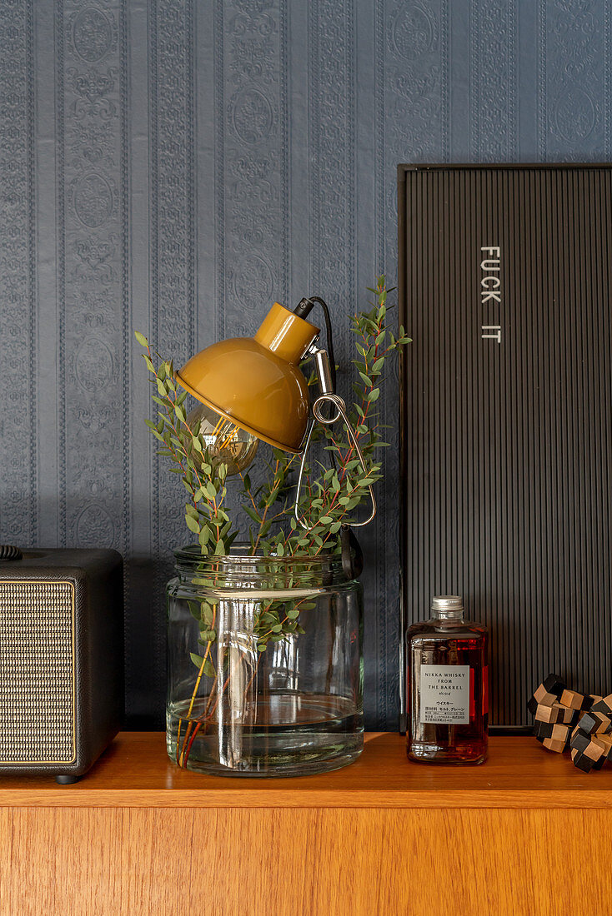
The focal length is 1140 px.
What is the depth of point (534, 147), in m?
1.258
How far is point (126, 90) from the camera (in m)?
1.266
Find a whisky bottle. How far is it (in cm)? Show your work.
Location: (447, 686)
Opposite edges: (447, 594), (448, 761)
Size in pixels = √((448 - 447)² + (761 - 594)²) = 167 px
True size ≈ 16.2 cm
Depth = focal length × true size / size in pixels = 1140 × 16.2 / 167 = 110.6 cm
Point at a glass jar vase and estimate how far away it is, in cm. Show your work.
Location: (263, 665)
Opposite edges: (245, 550), (274, 775)
Size in pixels = √((274 - 245)² + (775 - 550)²) = 227 px
True size ≈ 21.8 cm
Depth = focal length × true size / size in pixels = 1140 × 21.8 / 227 = 109.5 cm
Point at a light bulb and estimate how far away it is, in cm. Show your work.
Location: (223, 439)
Opposite edges: (192, 410), (249, 464)
Size in pixels = √((249 - 192)² + (464 - 410)²) = 79 px
True size ≈ 7.6 cm
Depth = focal length × true size / size in pixels = 1140 × 7.6 / 79 = 109.7 cm
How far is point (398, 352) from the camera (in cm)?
124.6
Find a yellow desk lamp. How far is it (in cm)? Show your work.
Location: (264, 391)
Opposite edges: (217, 459), (325, 303)
Size in pixels = √((325 - 217)² + (459 - 303)²) = 190 px
True size ≈ 18.0 cm
Depth = focal length × true size / size in pixels = 1140 × 18.0 / 190 = 108.0 cm
